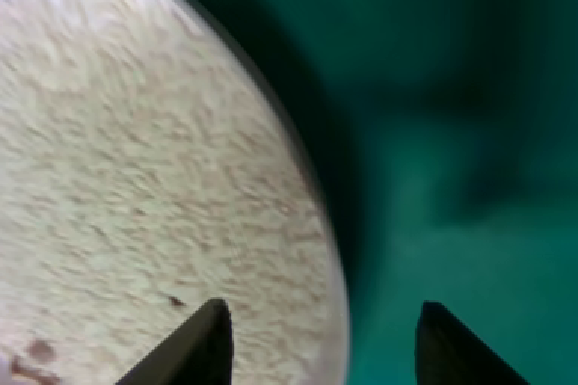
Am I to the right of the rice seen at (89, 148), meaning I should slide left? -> Yes.
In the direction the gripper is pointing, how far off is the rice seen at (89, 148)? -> About 0.047 meters.
